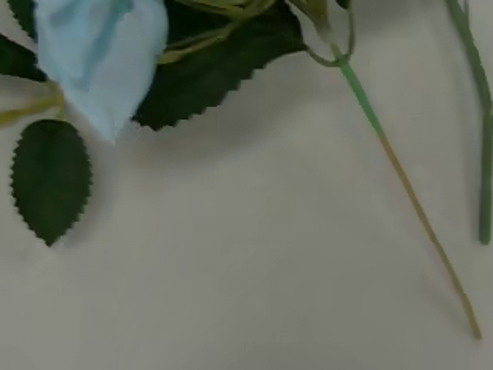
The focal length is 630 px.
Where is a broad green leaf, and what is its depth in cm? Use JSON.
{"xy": [50, 169], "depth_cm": 23.1}
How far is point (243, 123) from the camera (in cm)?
26.9
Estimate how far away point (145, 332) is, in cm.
26.0
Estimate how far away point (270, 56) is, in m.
0.243
